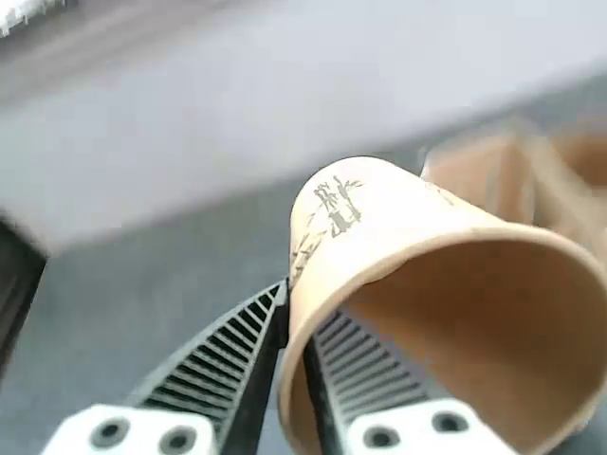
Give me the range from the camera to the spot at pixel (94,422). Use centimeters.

roughly 7.6 cm

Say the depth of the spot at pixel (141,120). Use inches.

roughly 21.7 in

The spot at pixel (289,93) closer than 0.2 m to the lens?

no

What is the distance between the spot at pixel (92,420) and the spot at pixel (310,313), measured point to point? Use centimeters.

roughly 4.6 cm

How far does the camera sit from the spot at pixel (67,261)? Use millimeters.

roughly 630 mm

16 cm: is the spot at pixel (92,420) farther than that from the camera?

no

